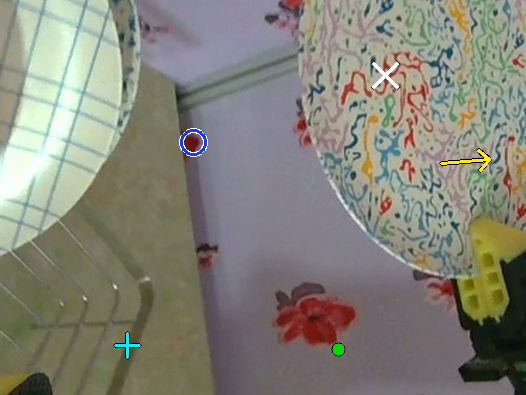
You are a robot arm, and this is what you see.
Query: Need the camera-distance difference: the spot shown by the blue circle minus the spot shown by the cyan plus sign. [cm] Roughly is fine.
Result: 41
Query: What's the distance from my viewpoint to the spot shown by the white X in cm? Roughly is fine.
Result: 33
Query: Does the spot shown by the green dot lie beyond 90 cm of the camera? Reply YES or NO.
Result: NO.
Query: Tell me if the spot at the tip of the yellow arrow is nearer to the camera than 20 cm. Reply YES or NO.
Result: NO.
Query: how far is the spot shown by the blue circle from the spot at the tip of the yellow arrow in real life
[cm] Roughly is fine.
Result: 56
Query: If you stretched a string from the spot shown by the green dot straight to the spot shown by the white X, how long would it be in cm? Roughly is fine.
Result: 48
